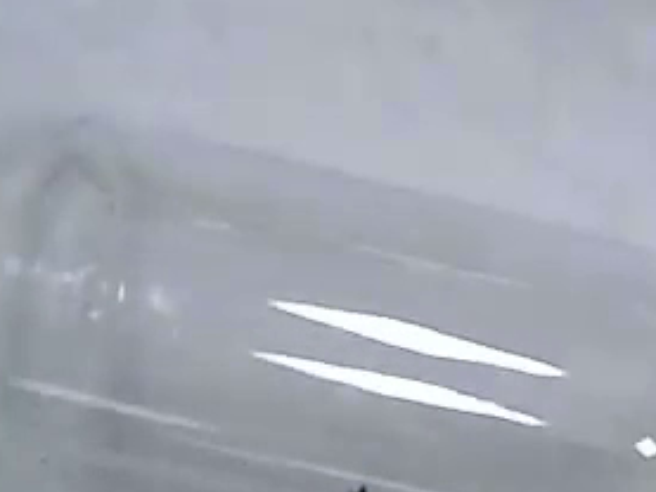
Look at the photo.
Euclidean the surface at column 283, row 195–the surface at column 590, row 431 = 0.057 m
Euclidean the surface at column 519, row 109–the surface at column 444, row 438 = 0.050 m
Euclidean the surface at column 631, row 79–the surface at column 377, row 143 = 0.036 m
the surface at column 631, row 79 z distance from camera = 0.143 m
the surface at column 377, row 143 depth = 0.152 m
